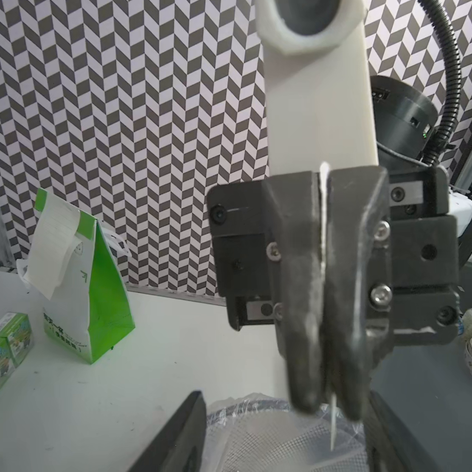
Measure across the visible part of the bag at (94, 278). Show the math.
Actual size ≈ 22.3 cm
Endpoints: (44, 320), (129, 250)
Size in the image = √((129 - 44)² + (320 - 250)²) = 110 px
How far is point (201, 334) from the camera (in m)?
0.602
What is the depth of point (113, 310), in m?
0.496
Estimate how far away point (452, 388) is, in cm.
62.2
